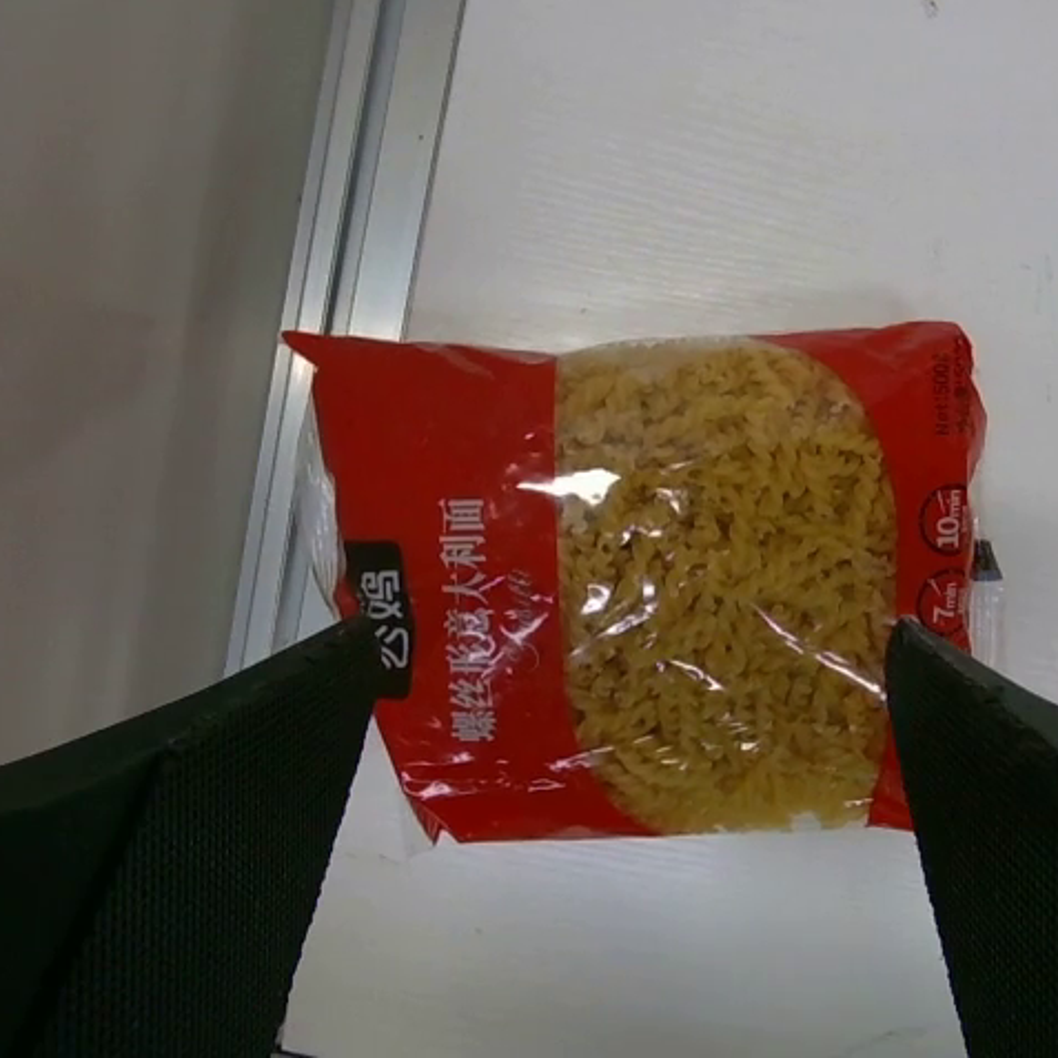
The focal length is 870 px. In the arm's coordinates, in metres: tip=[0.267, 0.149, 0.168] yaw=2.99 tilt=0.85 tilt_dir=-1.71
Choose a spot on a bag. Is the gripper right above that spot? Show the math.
Bag: pixel (633, 560)
Where the gripper would land: (645, 578)
Error right in the image ~ -0.004 m
Error up in the image ~ 0.005 m
Image right, in the arm's axes = (cos(yaw), sin(yaw)) = (cos(2.99), sin(2.99)) = (-0.989, 0.151)
Image up, in the arm's axes = (-sin(yaw), cos(yaw)) = (-0.151, -0.989)
Move = error right * image right + error up * image up = -0.004 * (-0.989, 0.151) + 0.005 * (-0.151, -0.989) = (0.003, -0.006) m
Goal = tip + move = (0.267, 0.149) + (0.003, -0.006) = (0.270, 0.143) m
Distance to move = sqrt(0.003**2 + (-0.006)**2) = 0.007 m
Lined up (within 0.02 m)? 0.007 < 0.02, so yes
